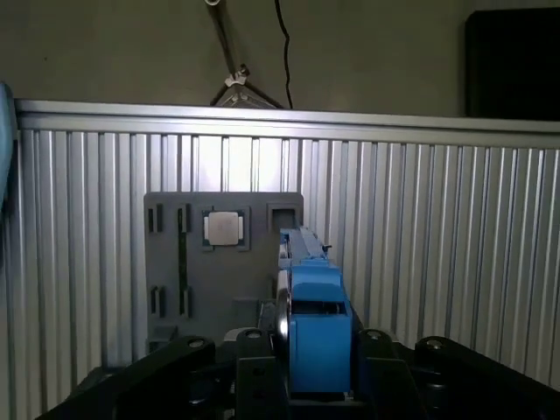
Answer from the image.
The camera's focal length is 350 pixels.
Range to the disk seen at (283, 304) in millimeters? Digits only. 134
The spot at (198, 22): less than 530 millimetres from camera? No
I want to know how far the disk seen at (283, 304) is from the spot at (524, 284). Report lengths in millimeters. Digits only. 505
